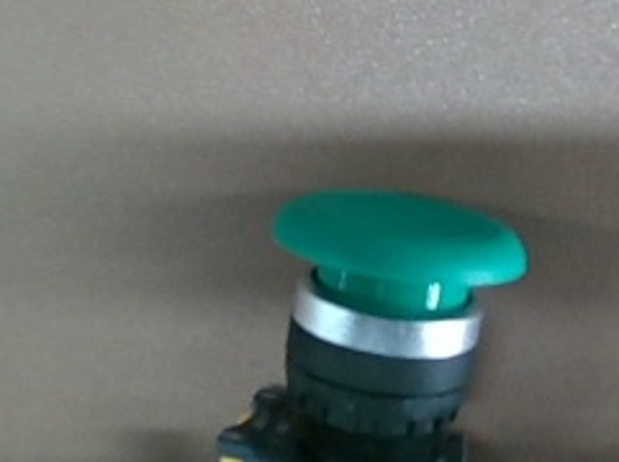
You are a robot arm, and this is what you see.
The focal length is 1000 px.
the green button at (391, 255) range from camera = 15 centimetres.
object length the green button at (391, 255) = 4 centimetres.
